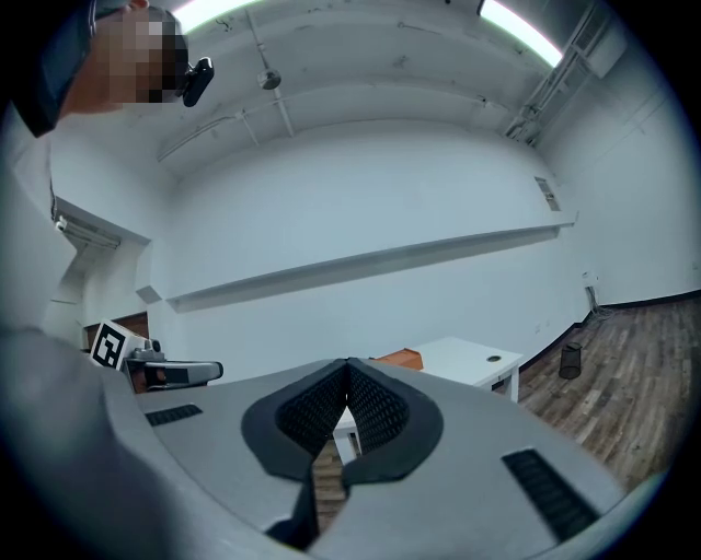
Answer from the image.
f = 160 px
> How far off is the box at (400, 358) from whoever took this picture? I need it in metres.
0.74 m
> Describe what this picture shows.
A wide fisheye view from a gripper shows its grey jaws with black textured pads in a large white-walled room, with a white table, a wooden floor, a person at the upper left and another gripper-like device at the left.
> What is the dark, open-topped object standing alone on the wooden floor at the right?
It looks like a small black wastebasket.
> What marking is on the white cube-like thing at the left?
A black and white square marker pattern
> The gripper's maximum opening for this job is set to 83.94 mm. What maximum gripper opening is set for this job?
83.94 mm
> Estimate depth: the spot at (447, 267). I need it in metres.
1.33 m
